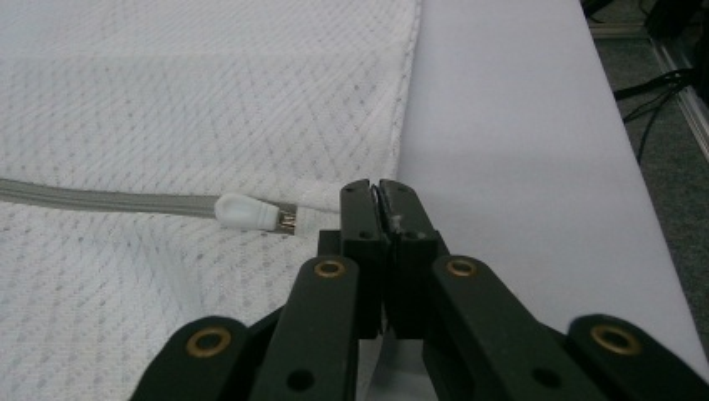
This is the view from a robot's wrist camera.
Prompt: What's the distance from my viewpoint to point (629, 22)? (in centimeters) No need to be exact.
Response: It's roughly 120cm from the lens.

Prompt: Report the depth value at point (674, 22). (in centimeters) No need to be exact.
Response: Maybe 112cm.

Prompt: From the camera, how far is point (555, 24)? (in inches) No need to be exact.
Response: Somewhere near 7in.

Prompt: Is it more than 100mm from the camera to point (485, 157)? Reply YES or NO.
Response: YES

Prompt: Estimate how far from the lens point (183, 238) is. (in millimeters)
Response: Roughly 110mm from the viewpoint.

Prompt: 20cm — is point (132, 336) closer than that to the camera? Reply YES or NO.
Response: YES

